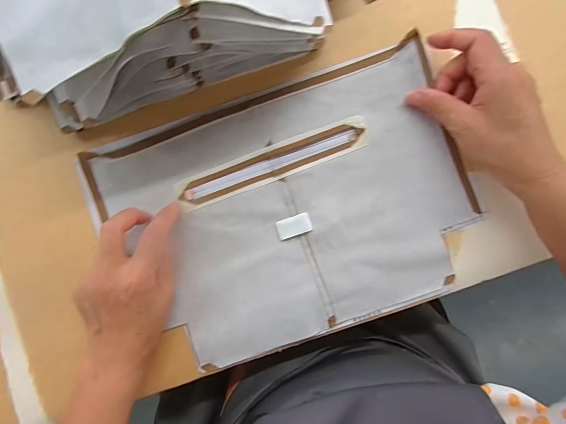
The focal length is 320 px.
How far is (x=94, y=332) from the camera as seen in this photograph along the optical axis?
10.12 inches

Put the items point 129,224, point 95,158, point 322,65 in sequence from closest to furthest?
point 129,224
point 95,158
point 322,65

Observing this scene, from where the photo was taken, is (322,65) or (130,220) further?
(322,65)

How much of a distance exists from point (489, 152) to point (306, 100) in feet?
0.547

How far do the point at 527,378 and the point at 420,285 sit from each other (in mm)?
1123

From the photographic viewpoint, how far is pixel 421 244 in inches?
12.79

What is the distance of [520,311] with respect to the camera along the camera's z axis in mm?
1093

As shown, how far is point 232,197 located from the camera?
0.315 m

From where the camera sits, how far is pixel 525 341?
109.9 centimetres

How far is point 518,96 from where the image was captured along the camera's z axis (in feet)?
0.877

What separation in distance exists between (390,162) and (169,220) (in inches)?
8.72

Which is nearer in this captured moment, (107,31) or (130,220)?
(107,31)

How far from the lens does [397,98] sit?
326mm

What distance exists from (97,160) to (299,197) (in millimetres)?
204

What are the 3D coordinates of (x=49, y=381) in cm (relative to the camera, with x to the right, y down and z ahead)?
(-23.5, 17.0, 29.5)

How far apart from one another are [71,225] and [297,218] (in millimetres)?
235

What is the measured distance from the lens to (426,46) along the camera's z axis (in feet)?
1.044

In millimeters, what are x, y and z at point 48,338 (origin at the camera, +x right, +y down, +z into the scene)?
(-240, 130, 300)

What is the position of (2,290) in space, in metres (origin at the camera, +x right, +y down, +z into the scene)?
(-0.284, 0.079, 0.292)

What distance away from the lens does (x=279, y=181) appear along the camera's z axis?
31.6 cm

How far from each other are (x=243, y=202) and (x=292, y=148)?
0.237ft

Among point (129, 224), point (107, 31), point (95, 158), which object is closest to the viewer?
point (107, 31)

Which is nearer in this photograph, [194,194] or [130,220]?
[130,220]
